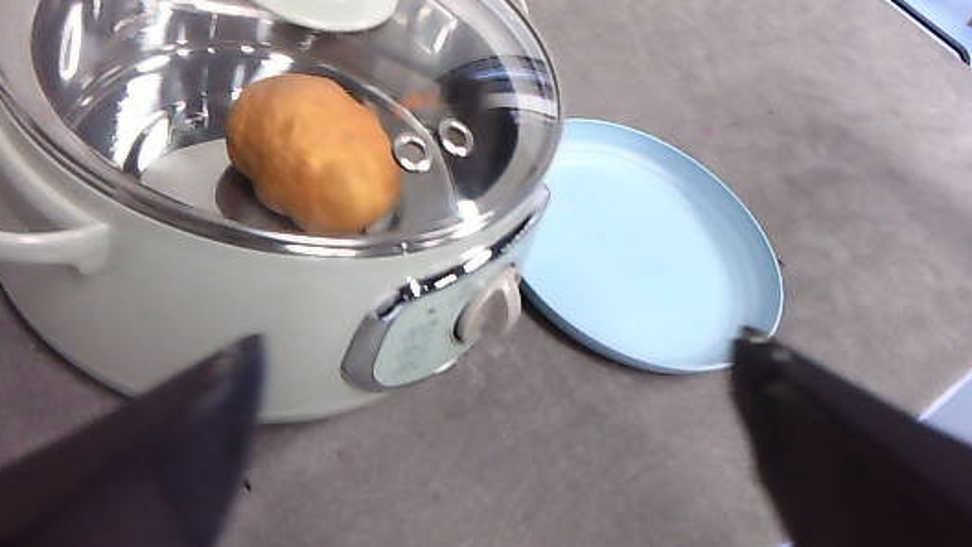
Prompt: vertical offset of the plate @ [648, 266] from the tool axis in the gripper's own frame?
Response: down 158 mm

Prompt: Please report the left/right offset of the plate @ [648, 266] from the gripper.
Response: right 93 mm

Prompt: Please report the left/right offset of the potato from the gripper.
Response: left 81 mm

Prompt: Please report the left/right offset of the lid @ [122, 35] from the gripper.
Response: left 173 mm

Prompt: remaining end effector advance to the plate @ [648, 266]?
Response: approximately 360 mm

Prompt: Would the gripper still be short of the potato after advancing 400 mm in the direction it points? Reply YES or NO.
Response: NO

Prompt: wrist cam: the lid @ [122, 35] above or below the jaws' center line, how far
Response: up 3 mm

